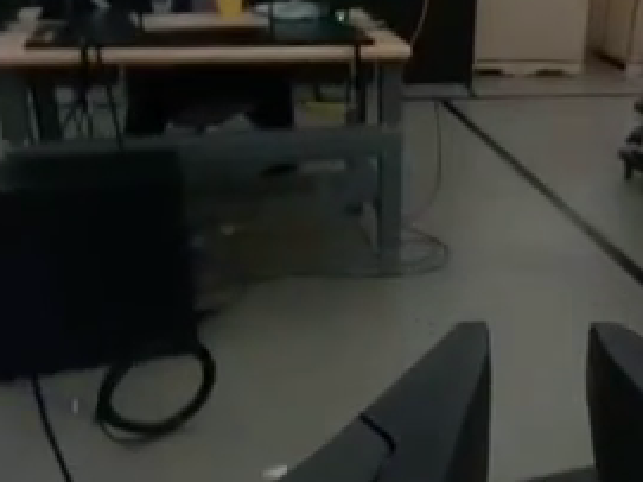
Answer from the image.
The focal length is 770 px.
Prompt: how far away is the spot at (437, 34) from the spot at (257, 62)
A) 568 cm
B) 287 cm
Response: B) 287 cm

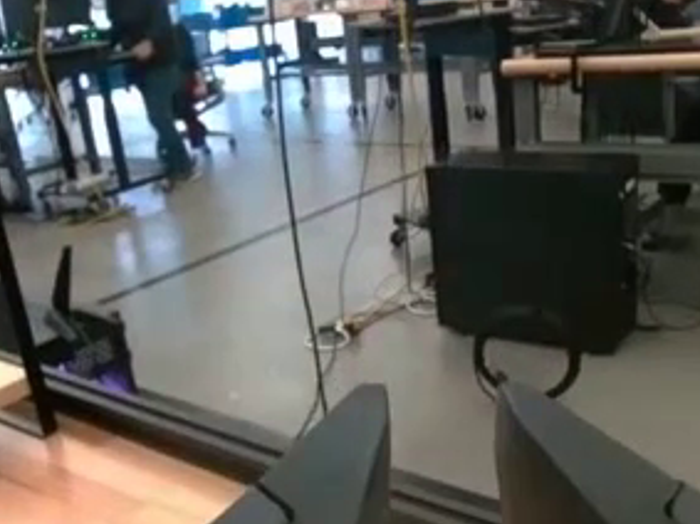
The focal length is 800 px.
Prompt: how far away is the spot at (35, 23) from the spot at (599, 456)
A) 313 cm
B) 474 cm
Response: B) 474 cm

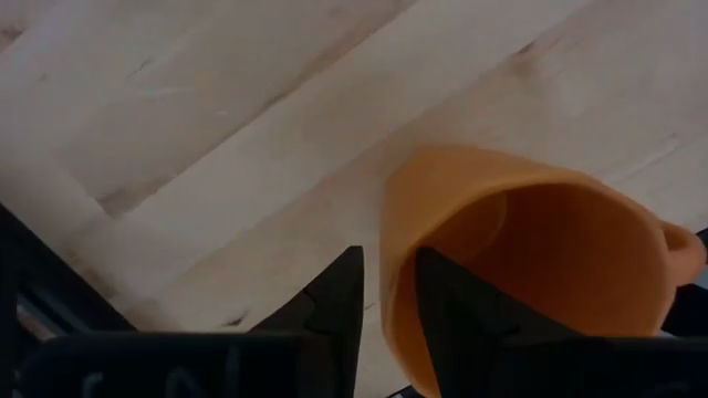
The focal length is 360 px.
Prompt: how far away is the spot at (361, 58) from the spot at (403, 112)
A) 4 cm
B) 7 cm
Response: A) 4 cm

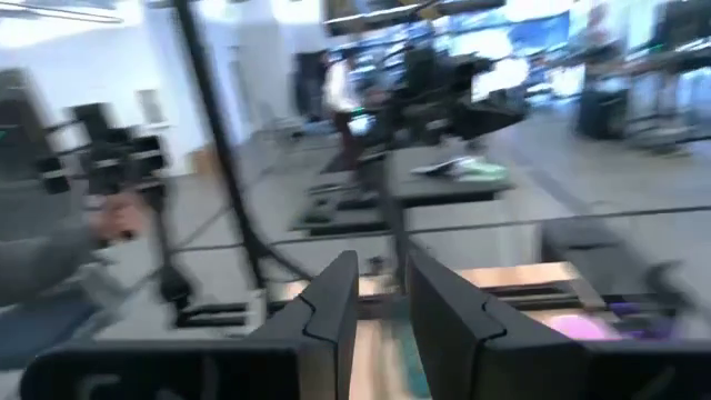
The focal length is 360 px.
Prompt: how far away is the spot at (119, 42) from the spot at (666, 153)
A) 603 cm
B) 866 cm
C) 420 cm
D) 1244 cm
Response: A) 603 cm

